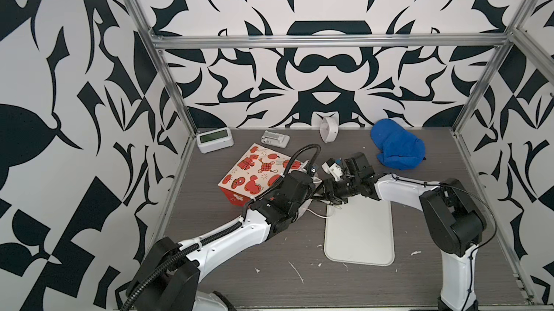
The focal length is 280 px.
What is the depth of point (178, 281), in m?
0.415
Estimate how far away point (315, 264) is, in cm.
86.4
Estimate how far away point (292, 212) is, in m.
0.671
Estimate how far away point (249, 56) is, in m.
1.020
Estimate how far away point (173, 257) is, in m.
0.465
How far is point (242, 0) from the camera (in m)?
0.866
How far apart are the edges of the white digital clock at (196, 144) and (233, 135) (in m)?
0.149
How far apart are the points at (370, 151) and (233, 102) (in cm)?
60.0
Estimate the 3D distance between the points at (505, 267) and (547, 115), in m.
0.477
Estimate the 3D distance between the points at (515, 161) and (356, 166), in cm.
55.8
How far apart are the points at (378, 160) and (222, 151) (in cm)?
63.2
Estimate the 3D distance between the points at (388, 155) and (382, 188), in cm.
39.8
